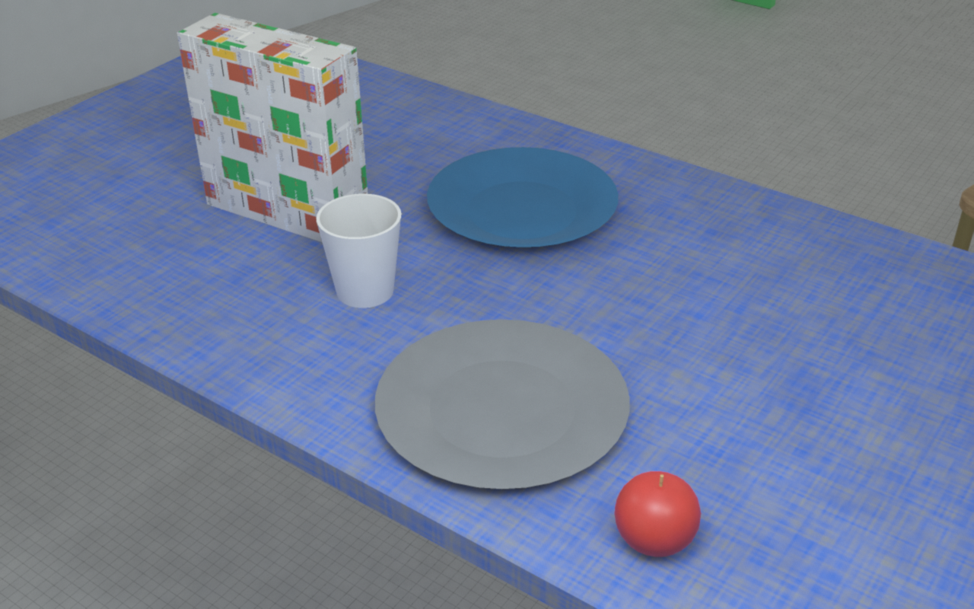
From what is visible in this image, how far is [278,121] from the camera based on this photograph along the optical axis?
45.42 inches

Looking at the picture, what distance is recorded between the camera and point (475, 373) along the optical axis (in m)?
1.04

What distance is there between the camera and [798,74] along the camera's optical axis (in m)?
3.43

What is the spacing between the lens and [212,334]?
109.4cm

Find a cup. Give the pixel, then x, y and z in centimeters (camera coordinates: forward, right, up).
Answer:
[361, 256], at (108.0, -11.7, 4.4)

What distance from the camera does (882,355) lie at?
1.06 meters

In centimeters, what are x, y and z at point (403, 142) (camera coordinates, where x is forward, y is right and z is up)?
(139.1, -10.0, 19.4)

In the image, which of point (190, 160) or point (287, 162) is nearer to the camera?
point (287, 162)

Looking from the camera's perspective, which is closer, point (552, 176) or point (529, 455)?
point (529, 455)

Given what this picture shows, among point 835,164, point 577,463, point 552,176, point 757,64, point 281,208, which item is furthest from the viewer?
point 757,64

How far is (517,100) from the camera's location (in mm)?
3300

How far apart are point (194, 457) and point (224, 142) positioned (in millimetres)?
1072

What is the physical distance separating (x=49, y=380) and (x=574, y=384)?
5.313ft

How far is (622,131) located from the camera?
315.1cm

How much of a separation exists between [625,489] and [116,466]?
149.9 centimetres

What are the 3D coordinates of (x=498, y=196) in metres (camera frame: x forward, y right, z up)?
(1.284, 0.013, 0.120)

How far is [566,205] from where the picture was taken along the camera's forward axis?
4.154 ft

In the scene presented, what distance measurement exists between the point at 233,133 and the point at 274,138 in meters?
0.05
